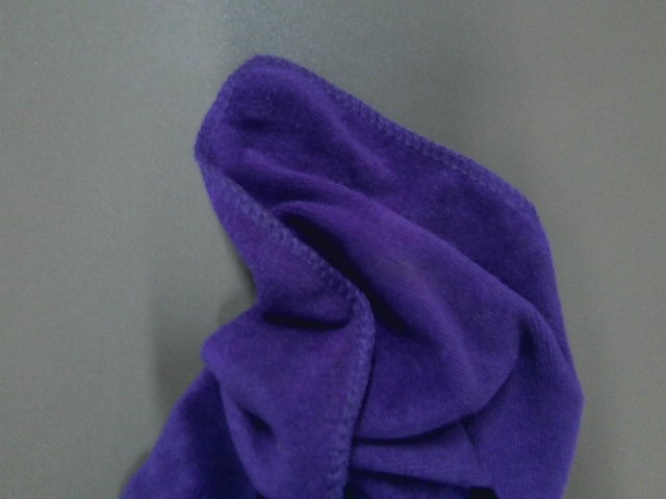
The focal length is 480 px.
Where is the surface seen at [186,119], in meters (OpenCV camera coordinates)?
(-0.054, -0.048, 0.178)

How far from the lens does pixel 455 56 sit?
18.9cm

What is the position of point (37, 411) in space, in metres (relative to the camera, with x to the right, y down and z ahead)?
(-0.105, 0.058, 0.170)

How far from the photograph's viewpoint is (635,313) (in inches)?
7.43

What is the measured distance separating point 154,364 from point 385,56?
0.145 metres

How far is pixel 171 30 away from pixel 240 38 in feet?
0.085

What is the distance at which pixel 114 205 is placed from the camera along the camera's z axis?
175 mm

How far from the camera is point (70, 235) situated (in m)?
0.174

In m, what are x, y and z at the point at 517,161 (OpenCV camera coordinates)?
(0.072, -0.034, 0.188)

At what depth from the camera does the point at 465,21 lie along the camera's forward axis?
0.190 metres

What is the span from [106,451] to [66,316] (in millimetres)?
51

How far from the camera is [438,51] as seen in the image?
0.619ft

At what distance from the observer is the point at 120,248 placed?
0.575 ft

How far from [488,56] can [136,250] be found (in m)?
0.155

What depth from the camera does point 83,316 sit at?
0.173 m

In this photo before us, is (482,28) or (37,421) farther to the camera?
(482,28)

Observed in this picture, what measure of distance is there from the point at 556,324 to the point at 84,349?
0.167 m

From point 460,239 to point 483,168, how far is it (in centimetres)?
2.6

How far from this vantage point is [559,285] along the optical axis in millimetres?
186

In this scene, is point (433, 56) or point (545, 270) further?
point (433, 56)
